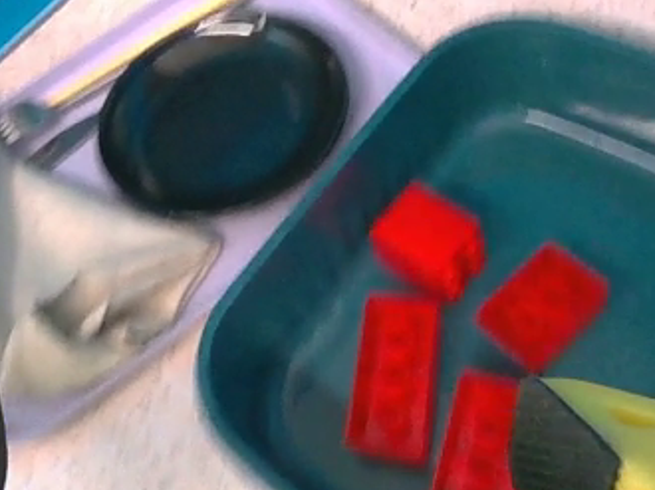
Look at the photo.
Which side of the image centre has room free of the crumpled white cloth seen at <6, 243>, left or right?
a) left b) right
b) right

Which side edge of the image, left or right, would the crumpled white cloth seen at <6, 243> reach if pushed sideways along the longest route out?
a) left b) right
b) right

